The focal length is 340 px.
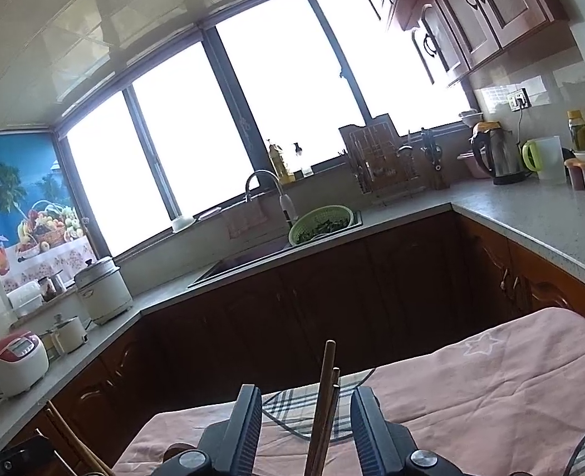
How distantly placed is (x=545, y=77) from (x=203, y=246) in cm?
196.0

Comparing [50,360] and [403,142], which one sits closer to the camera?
[50,360]

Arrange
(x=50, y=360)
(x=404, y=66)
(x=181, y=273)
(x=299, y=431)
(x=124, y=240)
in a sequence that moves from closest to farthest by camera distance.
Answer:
(x=299, y=431) → (x=50, y=360) → (x=404, y=66) → (x=181, y=273) → (x=124, y=240)

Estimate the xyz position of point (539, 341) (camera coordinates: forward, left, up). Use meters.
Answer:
(0.361, -0.336, -0.124)

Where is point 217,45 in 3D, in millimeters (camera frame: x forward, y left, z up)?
(1901, 465, 1241)

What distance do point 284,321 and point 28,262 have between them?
5.118ft

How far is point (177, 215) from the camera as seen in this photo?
7.076 ft

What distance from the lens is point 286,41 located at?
186.4 centimetres

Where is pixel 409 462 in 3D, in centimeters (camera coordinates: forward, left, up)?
(6.3, -2.7, -5.0)

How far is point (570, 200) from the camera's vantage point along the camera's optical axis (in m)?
0.710

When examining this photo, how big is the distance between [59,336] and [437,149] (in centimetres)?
191.4

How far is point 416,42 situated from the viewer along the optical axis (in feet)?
5.059

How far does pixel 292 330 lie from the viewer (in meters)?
1.400

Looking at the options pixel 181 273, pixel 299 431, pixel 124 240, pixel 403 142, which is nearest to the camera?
pixel 299 431

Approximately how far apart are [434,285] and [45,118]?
2.722 metres

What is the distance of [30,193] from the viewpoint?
1740mm

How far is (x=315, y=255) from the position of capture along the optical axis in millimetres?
1316

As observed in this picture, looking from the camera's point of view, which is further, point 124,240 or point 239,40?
point 124,240

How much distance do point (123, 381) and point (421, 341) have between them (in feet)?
4.197

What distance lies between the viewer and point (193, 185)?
2.132m

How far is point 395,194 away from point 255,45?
1.262 m

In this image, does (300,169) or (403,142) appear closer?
(403,142)

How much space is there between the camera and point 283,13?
181.9cm
